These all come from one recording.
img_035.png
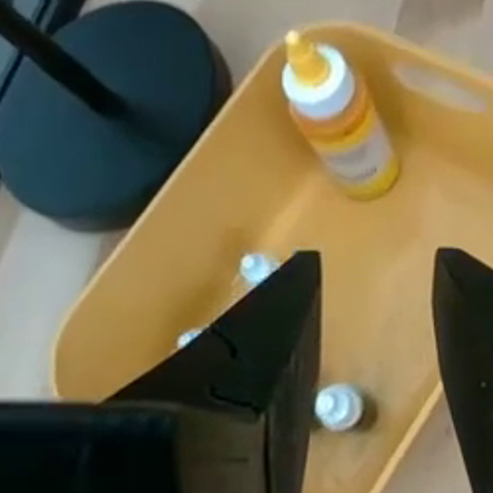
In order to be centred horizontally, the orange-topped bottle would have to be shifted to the left.
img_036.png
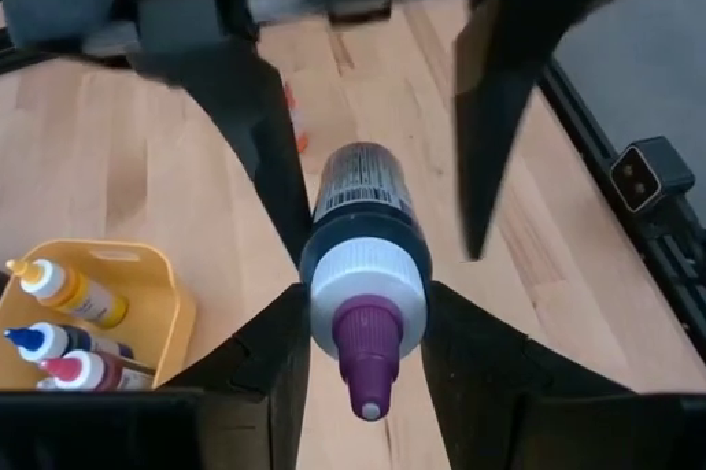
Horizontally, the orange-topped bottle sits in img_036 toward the left.
